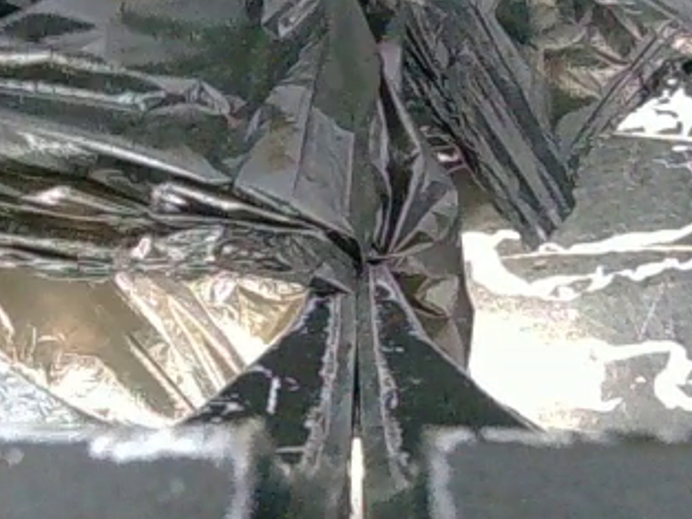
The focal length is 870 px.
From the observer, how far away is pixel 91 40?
0.496 feet

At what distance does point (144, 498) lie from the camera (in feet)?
0.112

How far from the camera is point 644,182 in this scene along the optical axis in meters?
0.245

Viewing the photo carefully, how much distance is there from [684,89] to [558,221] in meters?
0.053

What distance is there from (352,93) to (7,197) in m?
0.065

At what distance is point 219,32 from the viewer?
157mm

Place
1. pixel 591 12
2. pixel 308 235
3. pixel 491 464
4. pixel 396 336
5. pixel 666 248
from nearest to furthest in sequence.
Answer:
pixel 491 464, pixel 396 336, pixel 308 235, pixel 591 12, pixel 666 248

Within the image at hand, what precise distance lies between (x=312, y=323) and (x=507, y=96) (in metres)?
0.120

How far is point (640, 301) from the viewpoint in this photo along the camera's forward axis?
0.256 metres

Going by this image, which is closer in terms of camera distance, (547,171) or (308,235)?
(308,235)

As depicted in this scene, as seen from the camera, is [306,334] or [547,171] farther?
[547,171]

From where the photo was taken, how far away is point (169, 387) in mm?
173

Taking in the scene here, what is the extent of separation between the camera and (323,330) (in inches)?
4.35

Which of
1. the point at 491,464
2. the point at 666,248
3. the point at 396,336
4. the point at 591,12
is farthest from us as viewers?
the point at 666,248

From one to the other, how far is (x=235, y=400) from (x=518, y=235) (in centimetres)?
17.9

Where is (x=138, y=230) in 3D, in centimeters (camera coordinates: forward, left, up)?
(15.2, 3.6, 0.5)

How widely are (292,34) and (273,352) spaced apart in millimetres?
76

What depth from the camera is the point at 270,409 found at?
0.087m

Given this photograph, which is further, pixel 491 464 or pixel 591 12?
pixel 591 12

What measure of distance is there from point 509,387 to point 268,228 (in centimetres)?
15.1

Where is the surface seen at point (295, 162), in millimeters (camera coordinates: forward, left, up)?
(143, 8, 16)

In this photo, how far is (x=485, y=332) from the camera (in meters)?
0.268

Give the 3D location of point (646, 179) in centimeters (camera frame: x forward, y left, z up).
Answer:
(24.5, -8.6, 2.3)
